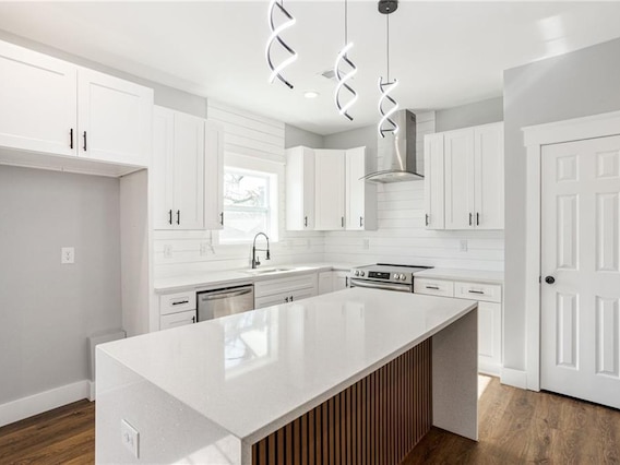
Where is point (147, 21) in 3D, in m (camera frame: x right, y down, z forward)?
(-1.08, -1.41, 2.44)

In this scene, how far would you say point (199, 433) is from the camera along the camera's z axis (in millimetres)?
946

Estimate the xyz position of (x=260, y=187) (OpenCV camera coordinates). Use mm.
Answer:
(-626, -571, 4615)

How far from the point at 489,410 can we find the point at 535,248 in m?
1.37

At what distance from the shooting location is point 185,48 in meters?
2.80

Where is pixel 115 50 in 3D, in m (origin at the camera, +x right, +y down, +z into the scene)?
(-1.50, -1.40, 2.84)

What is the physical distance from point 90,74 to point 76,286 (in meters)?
1.64

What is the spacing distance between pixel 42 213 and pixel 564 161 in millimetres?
4123

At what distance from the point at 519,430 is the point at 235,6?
3.34 m

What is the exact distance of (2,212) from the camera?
103 inches

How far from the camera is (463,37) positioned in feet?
8.68

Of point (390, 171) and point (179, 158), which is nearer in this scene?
point (179, 158)

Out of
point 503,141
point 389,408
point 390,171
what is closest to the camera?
point 389,408

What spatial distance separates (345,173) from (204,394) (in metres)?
4.00

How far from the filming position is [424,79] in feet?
11.1

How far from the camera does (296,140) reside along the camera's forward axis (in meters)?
4.99

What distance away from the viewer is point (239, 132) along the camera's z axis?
165 inches

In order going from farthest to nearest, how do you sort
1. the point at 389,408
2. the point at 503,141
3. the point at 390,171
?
the point at 390,171 > the point at 503,141 > the point at 389,408

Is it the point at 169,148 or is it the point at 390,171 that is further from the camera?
the point at 390,171

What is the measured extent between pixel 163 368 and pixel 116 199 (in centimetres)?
244

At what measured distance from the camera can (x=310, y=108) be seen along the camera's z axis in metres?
4.18

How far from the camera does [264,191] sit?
4670mm

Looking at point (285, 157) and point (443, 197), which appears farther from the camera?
point (285, 157)
